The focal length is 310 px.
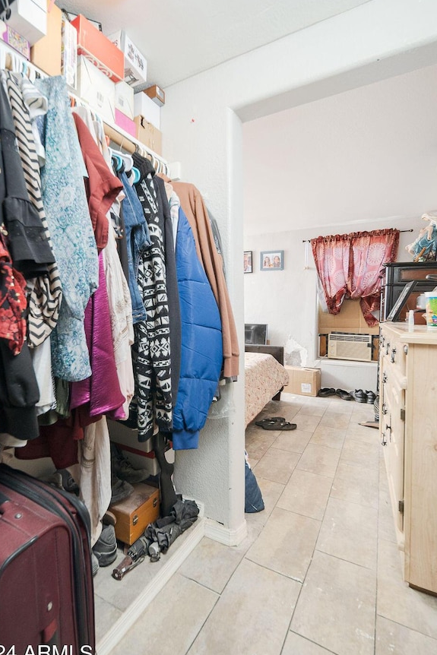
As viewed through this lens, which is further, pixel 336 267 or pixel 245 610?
pixel 336 267

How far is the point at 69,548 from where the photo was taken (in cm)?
70

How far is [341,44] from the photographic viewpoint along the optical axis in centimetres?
121

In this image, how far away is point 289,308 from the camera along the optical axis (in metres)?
4.81

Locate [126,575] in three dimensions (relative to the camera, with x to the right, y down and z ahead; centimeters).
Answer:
(-38, 102, 130)

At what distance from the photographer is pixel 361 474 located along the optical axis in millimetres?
2249

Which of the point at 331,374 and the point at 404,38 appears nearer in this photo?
the point at 404,38

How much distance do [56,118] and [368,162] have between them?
8.63ft

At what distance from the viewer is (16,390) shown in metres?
0.59

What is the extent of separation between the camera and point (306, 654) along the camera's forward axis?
1061 millimetres

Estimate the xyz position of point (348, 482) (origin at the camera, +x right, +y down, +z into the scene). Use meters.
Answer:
(0.88, 1.05, 2.14)

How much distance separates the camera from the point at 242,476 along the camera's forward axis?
163 cm

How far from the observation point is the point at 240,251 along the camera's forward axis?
1560mm

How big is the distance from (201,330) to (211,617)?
1.06 m

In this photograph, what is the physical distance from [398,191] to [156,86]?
9.03ft

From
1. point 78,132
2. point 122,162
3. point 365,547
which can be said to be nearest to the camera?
point 78,132

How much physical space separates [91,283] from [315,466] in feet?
7.38

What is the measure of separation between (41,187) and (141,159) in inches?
20.6

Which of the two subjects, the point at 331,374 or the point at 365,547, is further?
the point at 331,374

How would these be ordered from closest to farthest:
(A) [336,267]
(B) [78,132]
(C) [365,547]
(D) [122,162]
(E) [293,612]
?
(B) [78,132] → (D) [122,162] → (E) [293,612] → (C) [365,547] → (A) [336,267]

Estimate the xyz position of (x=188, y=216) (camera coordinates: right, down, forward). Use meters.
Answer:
(-0.12, -0.47, 1.28)

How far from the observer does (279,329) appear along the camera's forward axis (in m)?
4.90

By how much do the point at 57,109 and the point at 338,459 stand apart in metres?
2.70
